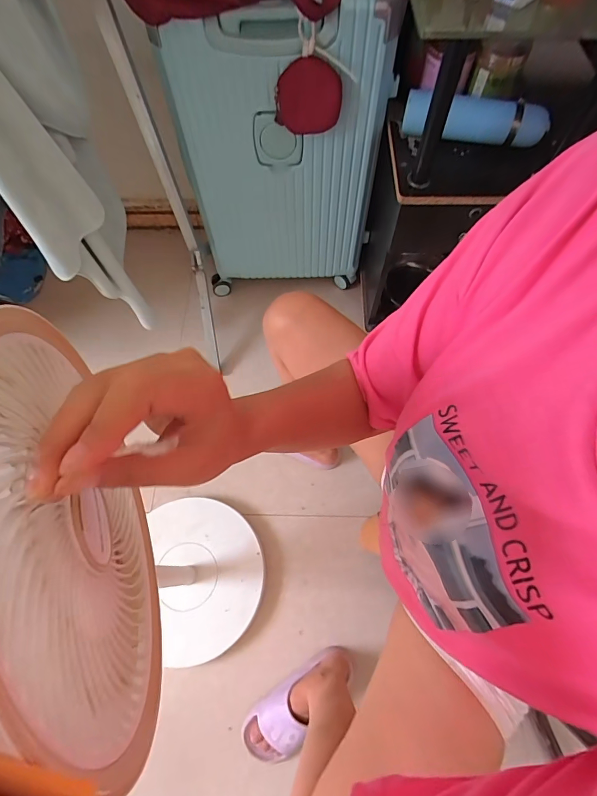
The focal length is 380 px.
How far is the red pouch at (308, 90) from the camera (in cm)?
68.5
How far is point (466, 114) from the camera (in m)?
0.669
